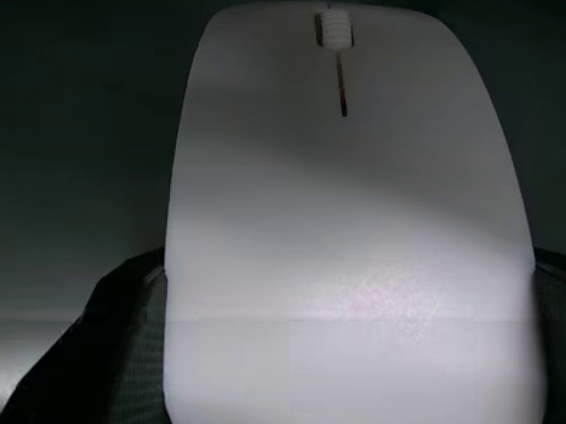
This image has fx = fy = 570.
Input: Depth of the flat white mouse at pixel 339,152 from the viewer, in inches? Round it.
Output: approx. 4 inches
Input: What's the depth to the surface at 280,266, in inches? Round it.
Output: approx. 3 inches
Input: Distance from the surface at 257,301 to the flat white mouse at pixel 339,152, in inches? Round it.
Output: approx. 1 inch
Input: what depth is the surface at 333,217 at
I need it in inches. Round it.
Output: approx. 3 inches
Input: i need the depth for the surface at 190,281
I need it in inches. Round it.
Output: approx. 3 inches
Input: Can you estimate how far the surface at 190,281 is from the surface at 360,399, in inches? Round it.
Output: approx. 1 inch
